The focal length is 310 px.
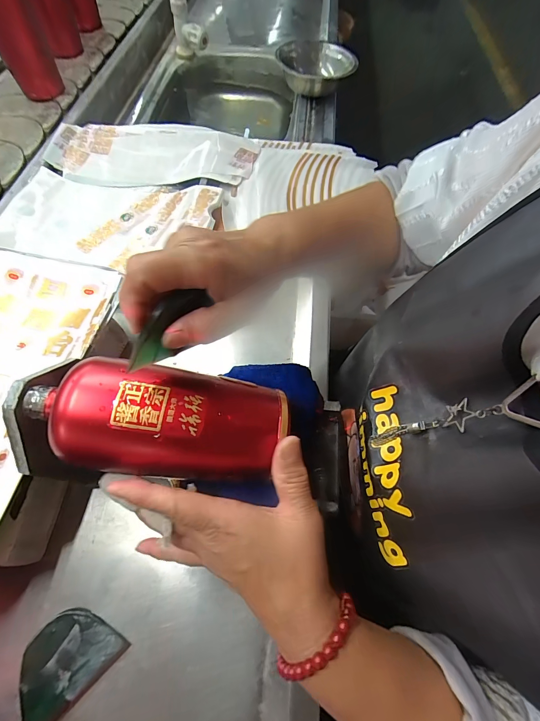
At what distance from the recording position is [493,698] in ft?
0.681

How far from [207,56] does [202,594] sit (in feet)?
3.503

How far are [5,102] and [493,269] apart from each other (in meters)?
0.904

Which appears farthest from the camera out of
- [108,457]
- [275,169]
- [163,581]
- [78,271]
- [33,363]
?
[275,169]

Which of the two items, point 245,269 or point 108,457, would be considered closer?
point 245,269

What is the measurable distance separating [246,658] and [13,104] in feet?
3.143

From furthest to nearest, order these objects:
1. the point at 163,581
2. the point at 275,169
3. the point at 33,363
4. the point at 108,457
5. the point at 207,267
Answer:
the point at 275,169 > the point at 33,363 > the point at 163,581 > the point at 108,457 > the point at 207,267

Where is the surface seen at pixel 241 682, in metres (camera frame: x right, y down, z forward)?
(-0.023, 0.258, 0.252)

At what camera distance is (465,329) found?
18.1 cm

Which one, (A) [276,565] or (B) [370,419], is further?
(B) [370,419]

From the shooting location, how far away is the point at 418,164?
0.286 meters

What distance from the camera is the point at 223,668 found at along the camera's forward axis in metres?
0.257

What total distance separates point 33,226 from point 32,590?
47.1cm

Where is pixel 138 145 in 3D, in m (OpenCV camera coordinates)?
(-0.234, -0.381, 0.558)

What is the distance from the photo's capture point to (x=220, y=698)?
25.0cm

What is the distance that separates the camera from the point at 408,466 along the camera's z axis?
0.679 ft

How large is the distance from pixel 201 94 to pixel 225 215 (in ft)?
1.880

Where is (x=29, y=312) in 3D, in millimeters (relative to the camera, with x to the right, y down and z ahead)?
(-268, -54, 349)

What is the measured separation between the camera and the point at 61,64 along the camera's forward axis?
0.714m

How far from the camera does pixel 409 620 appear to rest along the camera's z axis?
248mm

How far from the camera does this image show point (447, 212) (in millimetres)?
255

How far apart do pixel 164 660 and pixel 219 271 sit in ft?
1.036
